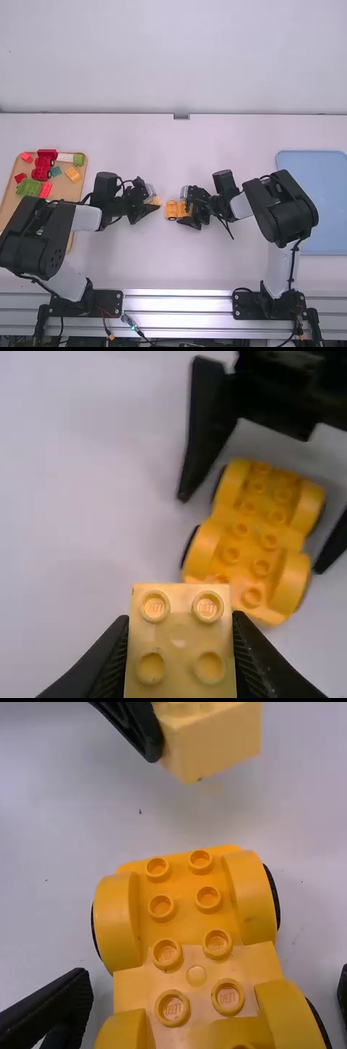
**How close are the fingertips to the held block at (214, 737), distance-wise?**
8.1 cm.

